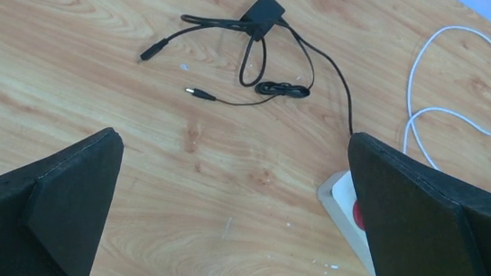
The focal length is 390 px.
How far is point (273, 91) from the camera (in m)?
0.456
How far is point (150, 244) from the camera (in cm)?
35.7
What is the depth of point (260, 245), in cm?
39.7
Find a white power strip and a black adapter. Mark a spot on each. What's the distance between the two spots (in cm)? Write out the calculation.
White power strip: pixel (336, 192), depth ~ 42.1 cm
Black adapter: pixel (264, 13), depth ~ 46.6 cm
Offset across the image ~ 21.5 cm
Depth offset = 46.6 - 42.1 = 4.5 cm
Total distance = sqrt(offset across the image**2 + depth offset**2) = sqrt(21.5**2 + 4.5**2) = 22.0 cm
